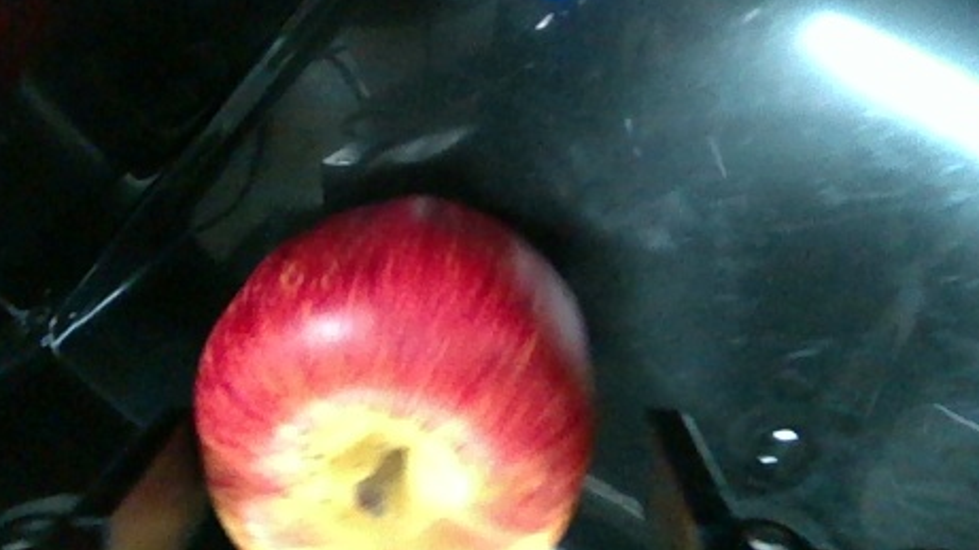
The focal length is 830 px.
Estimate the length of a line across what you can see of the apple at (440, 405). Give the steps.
True size ≈ 6.4 cm
Edge pixels: (200, 445), (591, 380)
Size in pixels = √((591 − 200)² + (445 − 380)²) = 396 px
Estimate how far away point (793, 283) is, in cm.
17.8
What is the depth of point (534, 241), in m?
0.183
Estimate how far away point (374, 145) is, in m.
0.183
